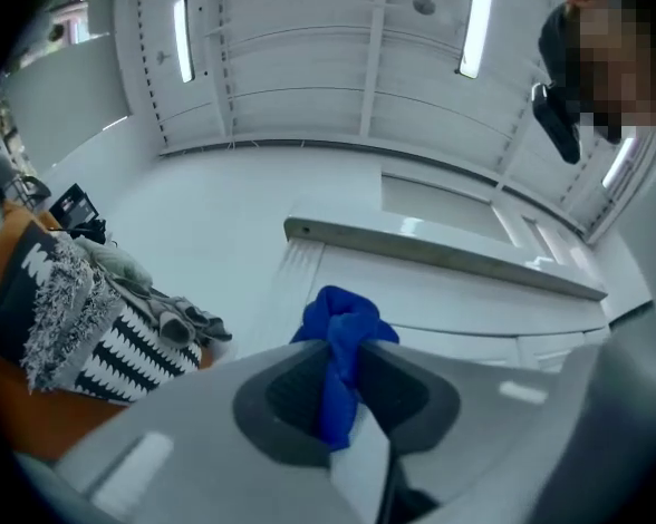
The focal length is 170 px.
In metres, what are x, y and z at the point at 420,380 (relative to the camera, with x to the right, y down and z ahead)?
(0.037, 0.049, 0.055)

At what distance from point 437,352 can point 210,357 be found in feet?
2.33

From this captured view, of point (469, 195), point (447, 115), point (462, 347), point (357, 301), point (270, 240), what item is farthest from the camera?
point (469, 195)

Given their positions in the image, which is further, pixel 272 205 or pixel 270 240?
pixel 272 205

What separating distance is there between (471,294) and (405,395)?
0.20 meters

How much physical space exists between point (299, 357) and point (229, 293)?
767mm

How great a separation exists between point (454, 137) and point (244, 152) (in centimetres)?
262.4

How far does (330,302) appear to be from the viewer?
0.12m

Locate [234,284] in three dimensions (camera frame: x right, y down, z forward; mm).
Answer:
(-433, 108, 732)

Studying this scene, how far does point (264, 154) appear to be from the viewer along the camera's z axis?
171.7 centimetres

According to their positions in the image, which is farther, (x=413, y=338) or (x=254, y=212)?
(x=254, y=212)

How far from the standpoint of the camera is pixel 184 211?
3.647 feet

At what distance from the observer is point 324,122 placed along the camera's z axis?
5.541ft

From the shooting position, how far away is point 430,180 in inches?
65.50

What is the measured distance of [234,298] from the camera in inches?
27.24

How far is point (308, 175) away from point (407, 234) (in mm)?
1393

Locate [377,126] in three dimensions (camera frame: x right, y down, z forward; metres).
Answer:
(0.566, -1.593, 1.587)

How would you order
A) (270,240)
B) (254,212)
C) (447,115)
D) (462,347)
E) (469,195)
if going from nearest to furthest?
(462,347), (270,240), (254,212), (447,115), (469,195)

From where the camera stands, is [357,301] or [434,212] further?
[434,212]

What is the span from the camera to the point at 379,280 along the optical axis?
0.20 m

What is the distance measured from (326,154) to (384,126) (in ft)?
2.57

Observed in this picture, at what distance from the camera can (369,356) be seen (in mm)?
88

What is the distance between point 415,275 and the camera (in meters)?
0.20
